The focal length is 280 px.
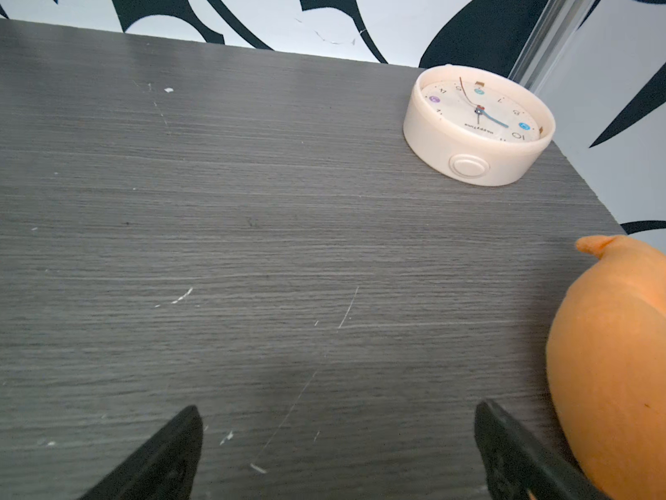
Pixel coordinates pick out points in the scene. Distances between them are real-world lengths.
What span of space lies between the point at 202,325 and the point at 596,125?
0.430 meters

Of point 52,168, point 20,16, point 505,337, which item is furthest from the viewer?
point 20,16

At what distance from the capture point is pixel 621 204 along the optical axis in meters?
0.273

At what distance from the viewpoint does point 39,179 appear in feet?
0.646

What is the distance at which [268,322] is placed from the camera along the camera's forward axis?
15.2cm

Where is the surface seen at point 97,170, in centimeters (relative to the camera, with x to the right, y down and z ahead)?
(-16.3, -5.2, 20.5)

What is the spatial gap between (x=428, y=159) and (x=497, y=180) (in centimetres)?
6.1

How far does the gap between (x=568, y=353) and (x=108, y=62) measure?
17.19 inches

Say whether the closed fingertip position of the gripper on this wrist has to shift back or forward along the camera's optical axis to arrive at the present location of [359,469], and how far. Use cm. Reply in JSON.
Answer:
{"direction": "forward", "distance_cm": 2.4}

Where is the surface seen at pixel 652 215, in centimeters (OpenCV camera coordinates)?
(30.7, -3.1, 24.9)

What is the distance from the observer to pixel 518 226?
8.29 inches

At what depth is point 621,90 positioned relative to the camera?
274 mm

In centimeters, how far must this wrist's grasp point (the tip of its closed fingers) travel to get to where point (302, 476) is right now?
4.7

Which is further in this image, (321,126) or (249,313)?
(321,126)

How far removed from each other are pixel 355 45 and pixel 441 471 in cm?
41.6

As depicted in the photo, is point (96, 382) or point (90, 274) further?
point (90, 274)

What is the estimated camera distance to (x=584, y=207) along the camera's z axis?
23.7cm

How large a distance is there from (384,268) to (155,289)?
131 millimetres

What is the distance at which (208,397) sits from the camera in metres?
0.131

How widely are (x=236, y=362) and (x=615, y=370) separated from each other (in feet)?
0.543

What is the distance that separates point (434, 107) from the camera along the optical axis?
24.3 centimetres

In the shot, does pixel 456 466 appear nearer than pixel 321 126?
Yes

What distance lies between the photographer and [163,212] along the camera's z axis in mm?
188

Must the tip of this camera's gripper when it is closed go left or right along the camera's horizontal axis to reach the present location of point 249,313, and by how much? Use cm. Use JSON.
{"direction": "left", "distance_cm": 4.9}

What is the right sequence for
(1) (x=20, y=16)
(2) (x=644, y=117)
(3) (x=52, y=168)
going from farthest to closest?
(1) (x=20, y=16) > (2) (x=644, y=117) > (3) (x=52, y=168)

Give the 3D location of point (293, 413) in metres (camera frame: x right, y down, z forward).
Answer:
(-0.017, 0.070, 0.129)

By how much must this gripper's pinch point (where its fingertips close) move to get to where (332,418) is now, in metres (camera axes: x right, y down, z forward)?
(-0.005, 0.022, 0.034)
